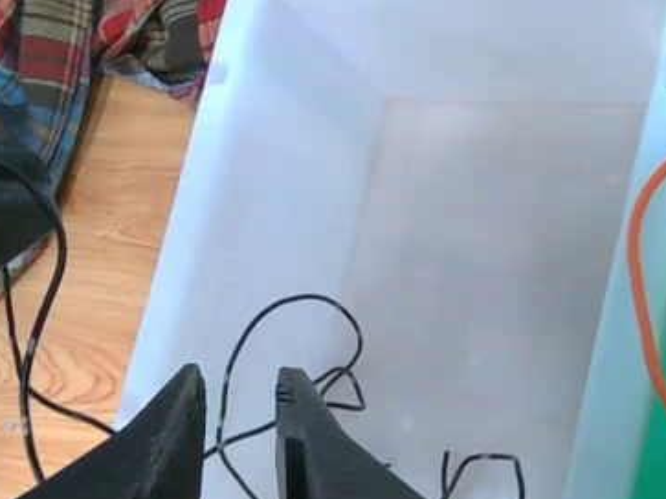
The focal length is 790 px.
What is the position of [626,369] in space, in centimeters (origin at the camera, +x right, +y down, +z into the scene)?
(5.1, 2.1, 14.0)

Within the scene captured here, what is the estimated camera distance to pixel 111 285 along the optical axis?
0.319m

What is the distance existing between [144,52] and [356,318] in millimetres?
163

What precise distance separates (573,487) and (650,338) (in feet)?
0.095

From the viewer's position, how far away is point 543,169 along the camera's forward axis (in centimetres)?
23.7

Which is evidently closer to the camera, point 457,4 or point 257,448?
point 457,4

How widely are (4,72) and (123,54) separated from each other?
0.056 meters

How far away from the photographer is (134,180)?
326mm

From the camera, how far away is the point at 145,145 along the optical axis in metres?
0.328

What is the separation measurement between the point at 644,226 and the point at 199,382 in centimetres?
8.4

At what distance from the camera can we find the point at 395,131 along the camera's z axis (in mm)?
264

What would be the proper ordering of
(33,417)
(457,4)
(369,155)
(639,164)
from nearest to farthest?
(639,164)
(457,4)
(369,155)
(33,417)

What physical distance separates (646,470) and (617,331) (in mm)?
24

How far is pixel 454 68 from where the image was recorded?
230 millimetres

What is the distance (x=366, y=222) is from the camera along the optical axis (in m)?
0.258

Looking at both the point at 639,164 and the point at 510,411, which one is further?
the point at 510,411

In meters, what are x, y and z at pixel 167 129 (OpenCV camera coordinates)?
(-0.068, -0.049, 0.323)

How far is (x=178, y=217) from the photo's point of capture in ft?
0.662

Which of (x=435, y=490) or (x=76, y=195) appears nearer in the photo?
(x=435, y=490)

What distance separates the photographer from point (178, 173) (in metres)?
0.315

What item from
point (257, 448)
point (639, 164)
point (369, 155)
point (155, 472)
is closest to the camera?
point (155, 472)

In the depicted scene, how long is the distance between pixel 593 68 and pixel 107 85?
22.0 centimetres

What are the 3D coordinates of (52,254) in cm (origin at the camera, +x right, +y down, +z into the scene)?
(-12.4, 0.2, 34.1)
